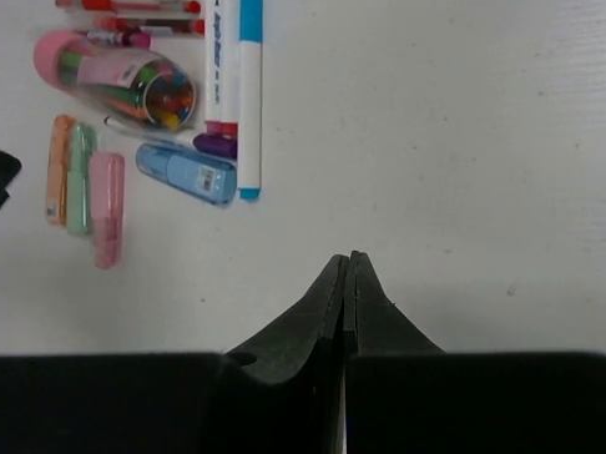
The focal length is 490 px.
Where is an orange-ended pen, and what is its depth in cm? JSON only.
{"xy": [62, 122], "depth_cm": 37.2}
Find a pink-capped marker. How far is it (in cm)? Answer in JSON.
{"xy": [107, 166], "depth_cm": 34.6}
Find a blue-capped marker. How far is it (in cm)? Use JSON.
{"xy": [251, 10], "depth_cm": 28.5}
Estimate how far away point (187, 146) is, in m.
0.314
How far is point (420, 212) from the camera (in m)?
0.247
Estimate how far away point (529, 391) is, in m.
0.032
